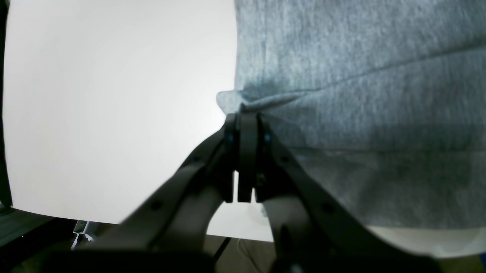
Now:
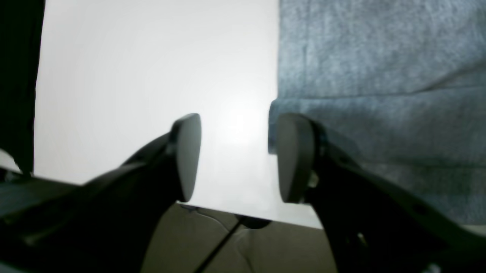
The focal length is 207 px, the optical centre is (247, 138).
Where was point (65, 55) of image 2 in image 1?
[25, 82]
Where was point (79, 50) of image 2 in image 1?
[38, 75]
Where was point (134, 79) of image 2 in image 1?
[99, 101]
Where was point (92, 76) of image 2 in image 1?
[55, 101]
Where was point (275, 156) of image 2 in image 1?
hidden
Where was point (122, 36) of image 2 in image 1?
[79, 57]
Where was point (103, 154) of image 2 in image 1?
[79, 181]
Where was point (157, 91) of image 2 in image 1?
[123, 112]
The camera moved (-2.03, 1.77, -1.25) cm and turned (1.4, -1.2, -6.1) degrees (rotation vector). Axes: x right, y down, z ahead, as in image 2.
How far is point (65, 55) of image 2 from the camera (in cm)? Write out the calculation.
In image 1: (25, 82)
Lens distortion: too large to triangulate
Estimated depth ≈ 27.1 cm
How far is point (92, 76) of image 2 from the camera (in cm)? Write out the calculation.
In image 1: (55, 101)
Lens distortion: small
Corrected for the turn = (55, 101) rotated by (-1.4, 1.2, 6.1) degrees = (68, 87)
Shift in x = 68 - 92 = -24 px
Pixels from centre = 68 - 247 = -179 px
Depth = (focal length · move right - pixels from centre · move ahead) / shift = (207 · (-2.03) - (-179) · (-1.25)) / (-24) = (-420.21 - 223.75) / (-24) = -643.96 / (-24) = 26.8 cm
